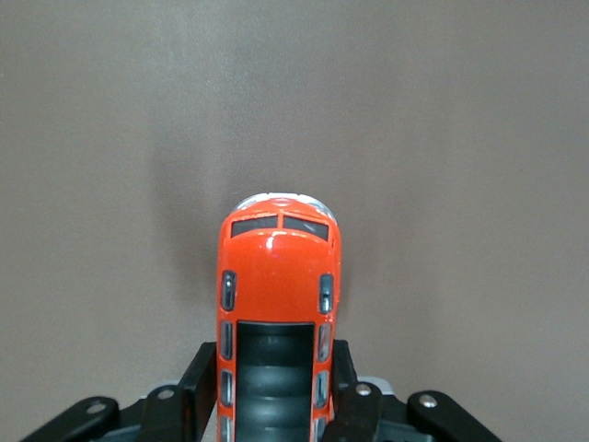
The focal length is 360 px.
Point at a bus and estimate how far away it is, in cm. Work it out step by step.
Location: (279, 261)
Opposite edges: (217, 317), (335, 317)
Span in pixels = 335 - 217 = 118 px
True span ≈ 4.1 cm
Distance = focal length * true span / span in pixels = 360 * 4.1 / 118 = 12.5 cm
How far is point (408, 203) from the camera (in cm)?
17.8
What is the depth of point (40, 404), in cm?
17.1
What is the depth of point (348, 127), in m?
0.172
